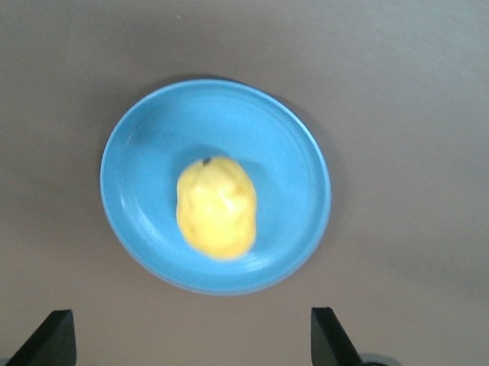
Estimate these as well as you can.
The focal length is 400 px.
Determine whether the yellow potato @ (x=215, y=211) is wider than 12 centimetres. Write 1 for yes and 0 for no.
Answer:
0
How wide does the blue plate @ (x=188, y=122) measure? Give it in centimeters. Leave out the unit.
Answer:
19.8
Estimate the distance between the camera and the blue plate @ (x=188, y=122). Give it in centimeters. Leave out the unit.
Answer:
33.6
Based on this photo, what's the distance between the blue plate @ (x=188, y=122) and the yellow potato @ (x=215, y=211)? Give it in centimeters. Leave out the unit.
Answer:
8.0
